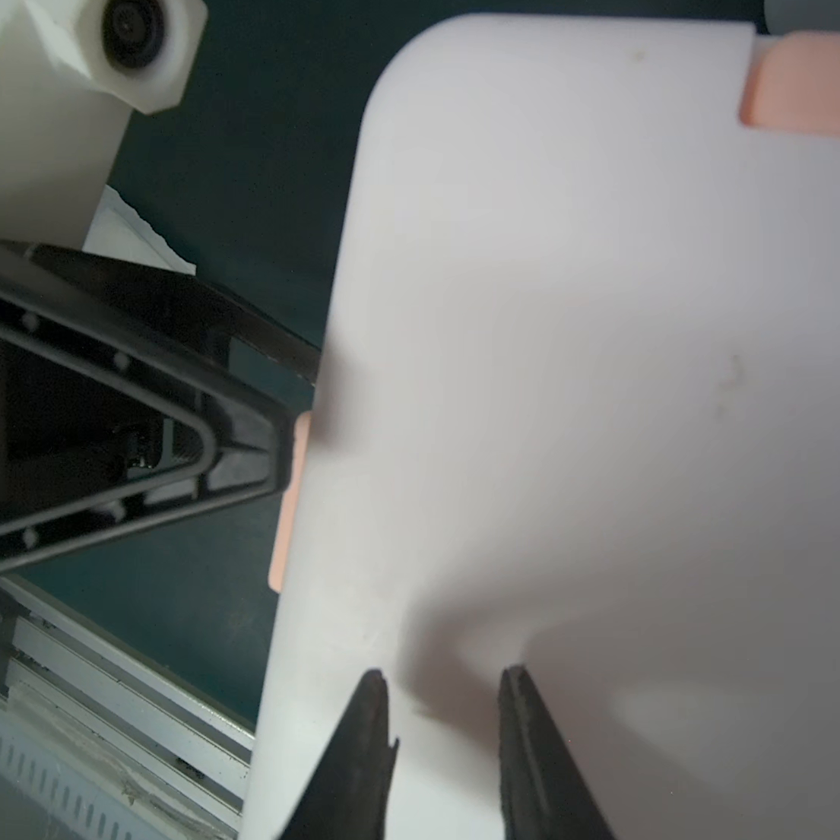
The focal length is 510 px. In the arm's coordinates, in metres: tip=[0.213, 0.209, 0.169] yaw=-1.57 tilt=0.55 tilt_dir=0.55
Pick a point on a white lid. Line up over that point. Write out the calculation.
White lid: at (715, 360)
Where the gripper would land: (438, 695)
Offset right in the image ~ 0.047 m
Offset up in the image ~ 0.060 m
Image right, in the arm's axes = (cos(yaw), sin(yaw)) = (cos(-1.57), sin(-1.57)) = (0.001, -1.000)
Image up, in the arm's axes = (-sin(yaw), cos(yaw)) = (1.000, 0.001)
Move = offset right * image right + offset up * image up = 0.047 * (0.001, -1.000) + 0.060 * (1.000, 0.001) = (0.060, -0.047) m
New position = tip + move = (0.213, 0.209) + (0.060, -0.047) = (0.273, 0.162) m
Length of the move = sqrt(0.060**2 + (-0.047)**2) = 0.076 m
Lined up already (within 0.02 m)? 0.076 >= 0.02, so no
